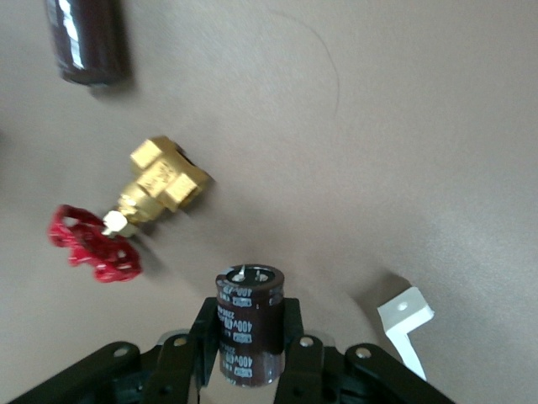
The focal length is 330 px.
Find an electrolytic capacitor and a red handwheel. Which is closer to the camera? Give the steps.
Electrolytic capacitor: pixel (249, 322), depth ≈ 13.0 cm
Red handwheel: pixel (91, 249), depth ≈ 15.3 cm
Compare the depths: 13.0 < 15.3
Closer: electrolytic capacitor
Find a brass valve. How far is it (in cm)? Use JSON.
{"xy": [160, 187], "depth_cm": 16.5}
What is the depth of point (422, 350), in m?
0.188
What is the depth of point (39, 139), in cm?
19.4
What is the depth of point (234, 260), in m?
0.192
